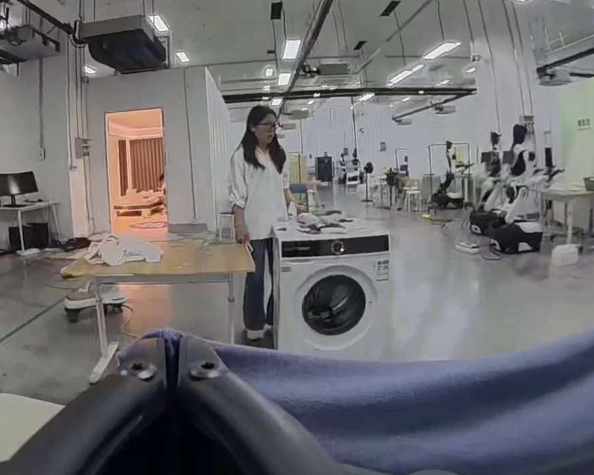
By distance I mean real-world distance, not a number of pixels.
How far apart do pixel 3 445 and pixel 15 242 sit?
5.503m

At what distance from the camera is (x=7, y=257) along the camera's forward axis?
4493 millimetres

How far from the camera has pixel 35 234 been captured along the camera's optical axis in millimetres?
4982

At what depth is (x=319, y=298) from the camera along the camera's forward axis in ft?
6.878

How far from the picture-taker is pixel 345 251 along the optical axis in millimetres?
2008

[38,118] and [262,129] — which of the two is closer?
[262,129]

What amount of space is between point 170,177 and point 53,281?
10.911 ft

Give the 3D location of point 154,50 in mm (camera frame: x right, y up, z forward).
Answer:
(-2220, 3095, 5439)

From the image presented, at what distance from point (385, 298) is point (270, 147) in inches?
46.58

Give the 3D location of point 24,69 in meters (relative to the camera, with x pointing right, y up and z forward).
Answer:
(-4.731, 2.976, 5.083)

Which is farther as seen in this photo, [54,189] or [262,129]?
[54,189]

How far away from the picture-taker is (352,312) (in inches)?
84.32

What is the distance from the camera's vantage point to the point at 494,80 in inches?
249.06

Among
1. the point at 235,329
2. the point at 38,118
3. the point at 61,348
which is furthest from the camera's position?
the point at 38,118

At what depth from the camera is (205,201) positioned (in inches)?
262.90

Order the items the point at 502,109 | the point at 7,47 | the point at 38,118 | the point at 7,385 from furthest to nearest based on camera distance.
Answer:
the point at 502,109 > the point at 38,118 > the point at 7,47 > the point at 7,385

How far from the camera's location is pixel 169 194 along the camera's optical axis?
6595mm

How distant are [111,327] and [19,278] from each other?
2.003 metres

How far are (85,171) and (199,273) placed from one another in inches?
225.73

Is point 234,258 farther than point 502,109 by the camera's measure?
No

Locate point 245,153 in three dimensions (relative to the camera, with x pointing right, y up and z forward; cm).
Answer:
(-31.7, 53.5, 238.3)

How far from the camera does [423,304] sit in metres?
3.354

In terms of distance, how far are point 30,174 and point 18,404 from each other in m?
5.573
